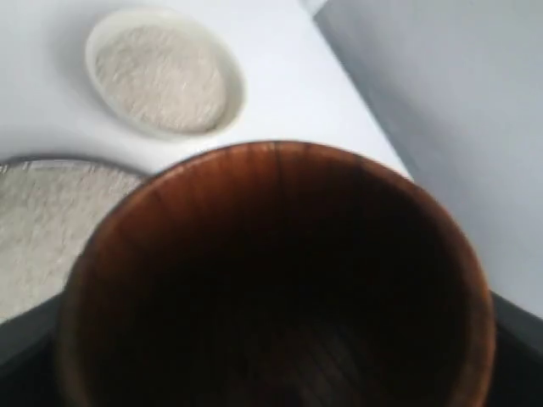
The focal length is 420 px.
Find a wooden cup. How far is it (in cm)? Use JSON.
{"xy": [280, 194], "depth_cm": 10.0}
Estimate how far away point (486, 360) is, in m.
0.06
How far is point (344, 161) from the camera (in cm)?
9.0
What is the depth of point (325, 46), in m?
0.51
